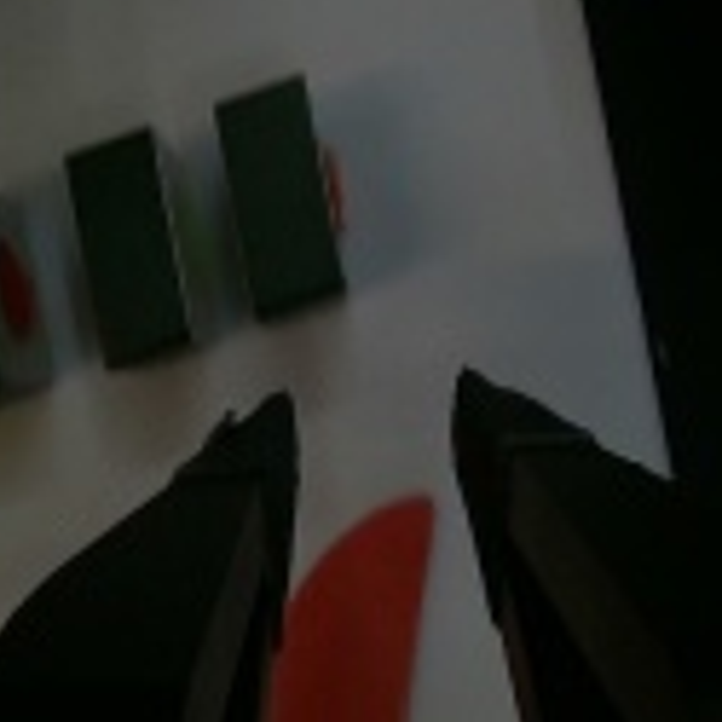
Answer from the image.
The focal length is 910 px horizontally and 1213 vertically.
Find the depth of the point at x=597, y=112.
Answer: 22.6 cm.
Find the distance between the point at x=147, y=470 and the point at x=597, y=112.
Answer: 13.1 cm.
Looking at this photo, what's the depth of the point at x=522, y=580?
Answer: 12.3 cm.
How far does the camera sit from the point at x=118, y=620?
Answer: 8.3 cm.
